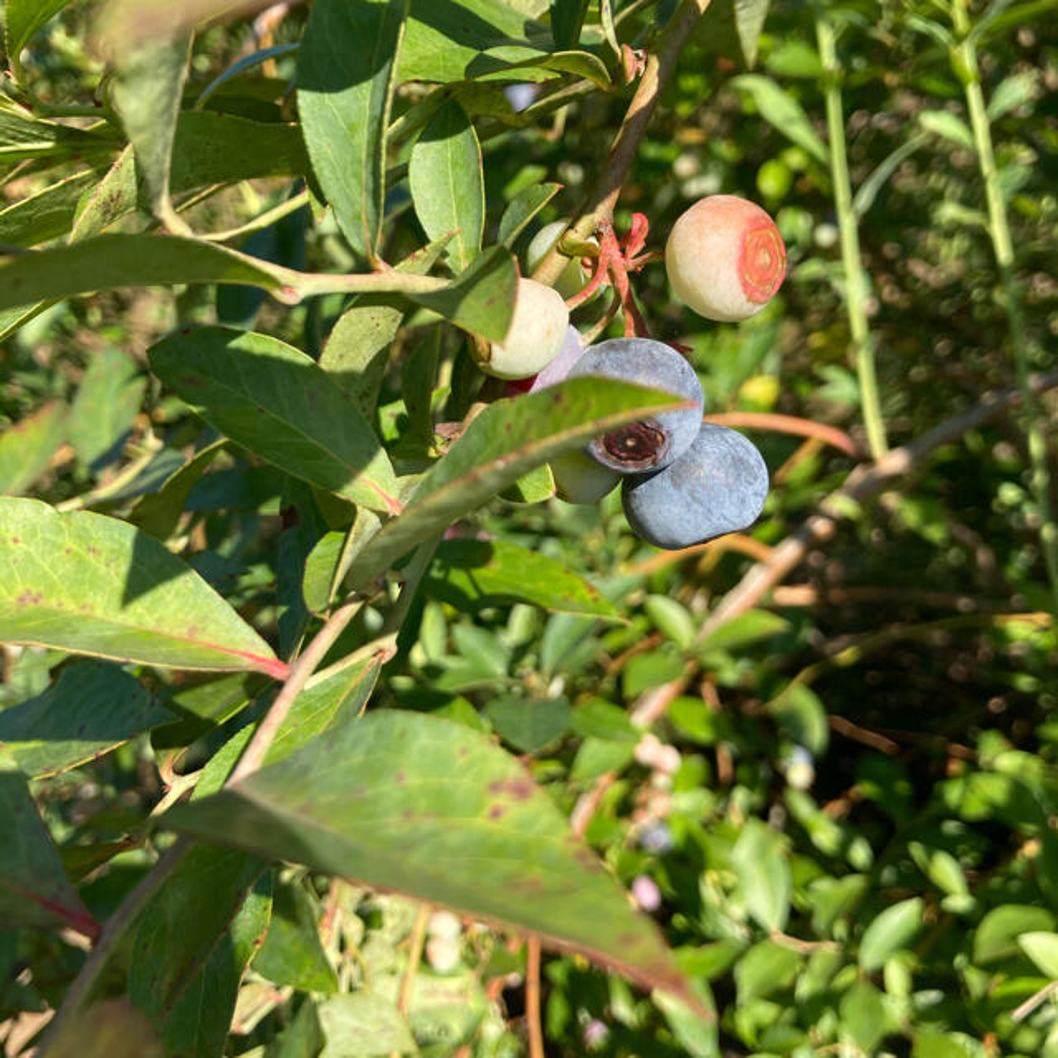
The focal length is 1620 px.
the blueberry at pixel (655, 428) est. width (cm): 1.3
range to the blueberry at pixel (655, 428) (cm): 15.6
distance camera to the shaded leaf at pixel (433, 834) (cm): 11.7
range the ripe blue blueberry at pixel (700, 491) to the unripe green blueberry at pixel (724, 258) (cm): 2.4
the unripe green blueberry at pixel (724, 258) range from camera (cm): 16.4
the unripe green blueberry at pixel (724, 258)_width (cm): 1.2
